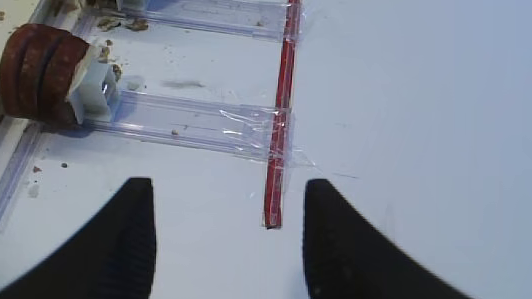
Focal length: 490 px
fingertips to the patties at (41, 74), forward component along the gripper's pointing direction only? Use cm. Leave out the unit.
17.0

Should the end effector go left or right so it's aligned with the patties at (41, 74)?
left

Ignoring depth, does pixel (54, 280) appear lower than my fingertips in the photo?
yes

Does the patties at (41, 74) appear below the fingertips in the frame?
no

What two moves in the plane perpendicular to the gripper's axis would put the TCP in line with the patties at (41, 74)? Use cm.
left 11.1; down 3.6

